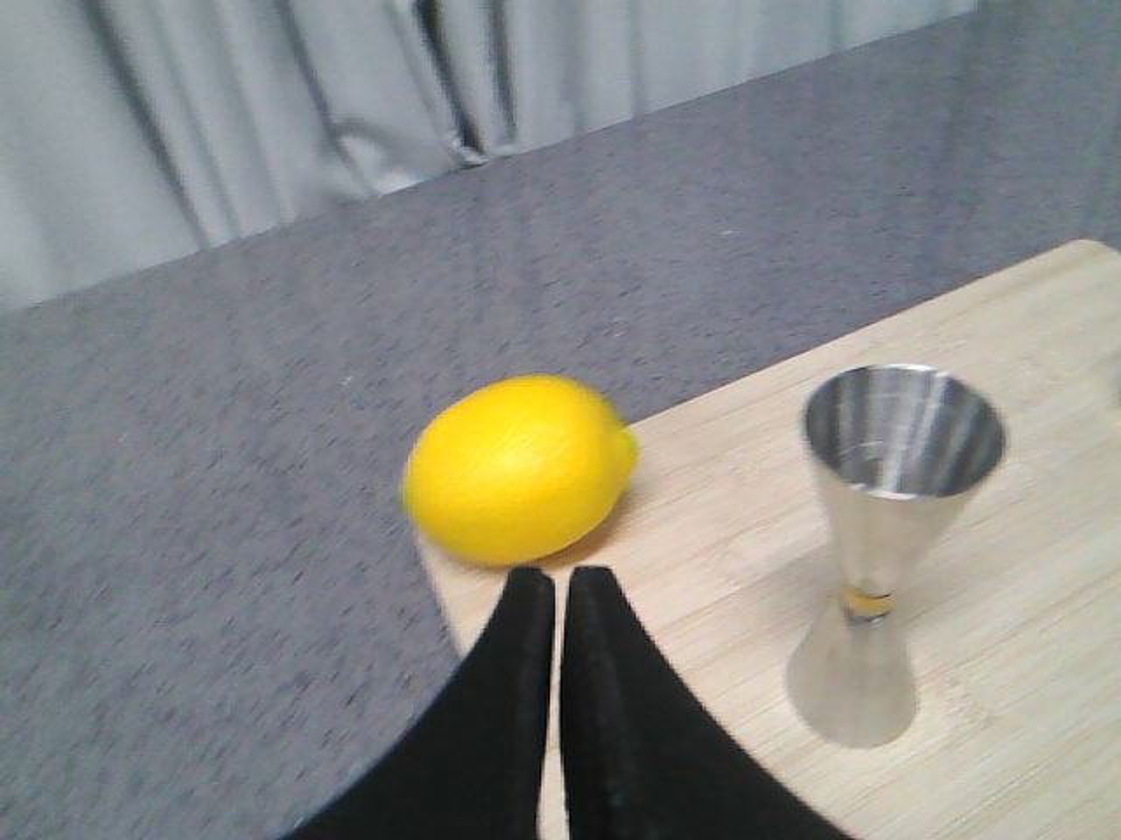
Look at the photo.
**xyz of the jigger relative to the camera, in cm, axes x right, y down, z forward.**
(9.0, 1.5, 22.8)

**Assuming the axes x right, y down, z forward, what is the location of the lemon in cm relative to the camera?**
(-1.5, 2.9, 29.9)

